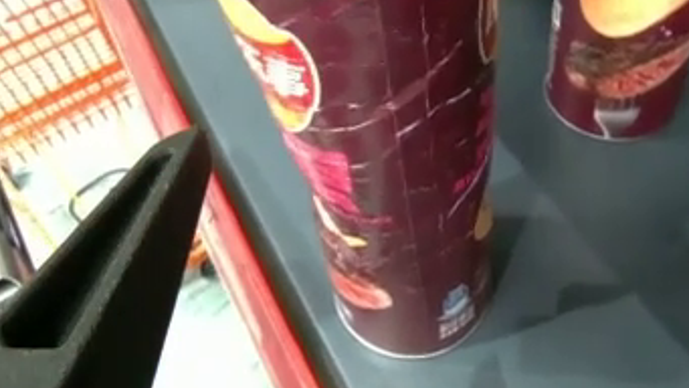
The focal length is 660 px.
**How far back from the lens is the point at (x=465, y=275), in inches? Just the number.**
9.3

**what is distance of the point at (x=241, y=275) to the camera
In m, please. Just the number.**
0.329

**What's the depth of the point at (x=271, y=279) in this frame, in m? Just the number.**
0.326

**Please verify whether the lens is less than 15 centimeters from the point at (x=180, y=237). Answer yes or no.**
yes

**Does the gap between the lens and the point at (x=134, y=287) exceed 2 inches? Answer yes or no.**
yes

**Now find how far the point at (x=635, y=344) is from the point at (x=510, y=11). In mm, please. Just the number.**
215

